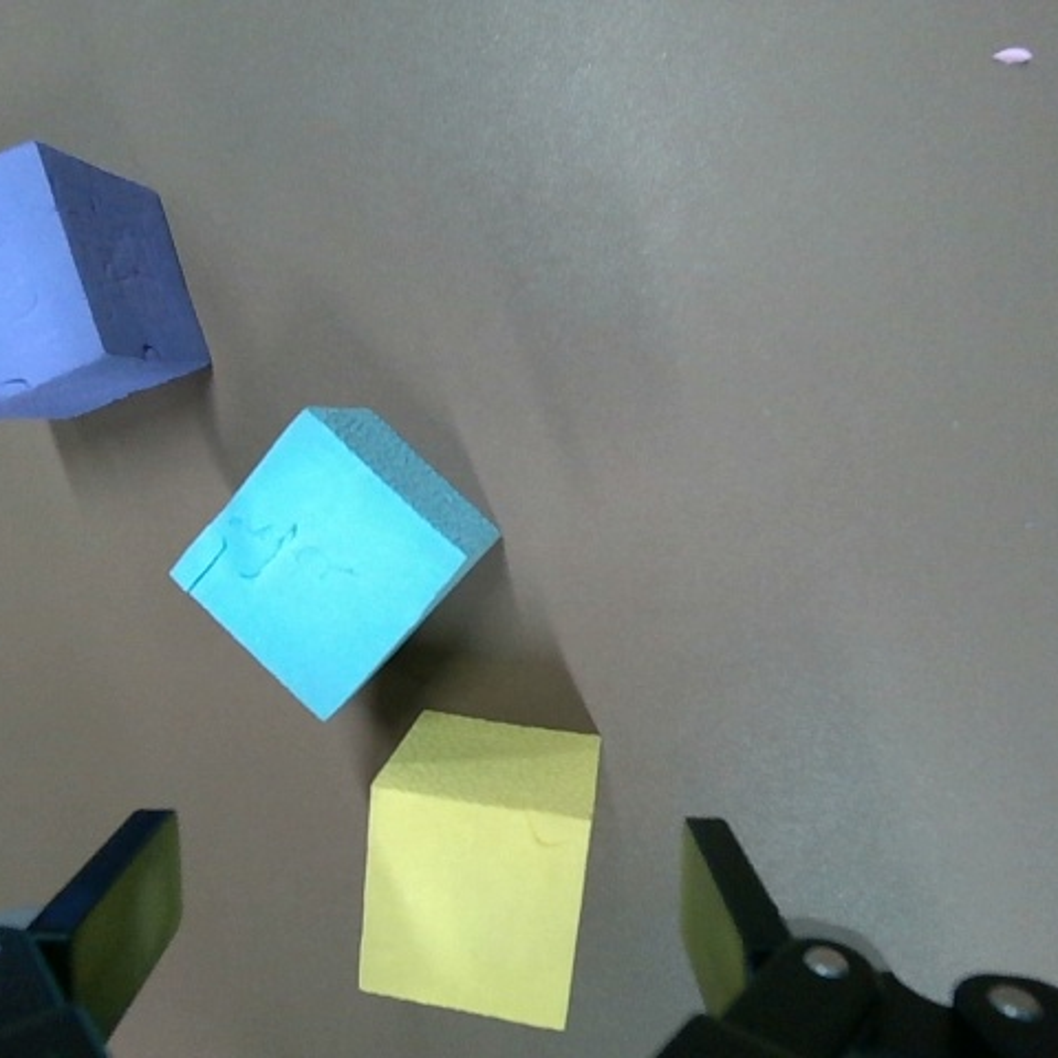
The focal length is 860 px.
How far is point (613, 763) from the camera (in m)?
0.281
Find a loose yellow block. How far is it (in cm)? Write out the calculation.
Pixel: (486, 895)
Opposite edges: (455, 1010), (493, 722)
Size in pixels = √((493 - 455)² + (1010 - 722)²) = 290 px
True size ≈ 8.3 cm
Distance from the camera = focal length · true size / size in pixels = 860 · 8.3 / 290 = 24.6 cm
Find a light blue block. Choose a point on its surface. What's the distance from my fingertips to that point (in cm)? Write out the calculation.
Where the fingertips would meet: pixel (431, 861), depth ≈ 16.4 cm
Light blue block: pixel (333, 556), depth ≈ 22.5 cm
Forward = object depth - fingertip depth = 22.5 - 16.4 = 6.1 cm
Right of the fingertips ≈ -2.9 cm
Down from the fingertips ≈ -5.7 cm
Total distance = √(forward² + right² + down²) = √(6.1² + (-2.9)² + (-5.7)²) = 8.8 cm
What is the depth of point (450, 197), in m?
0.262
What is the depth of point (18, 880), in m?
0.329
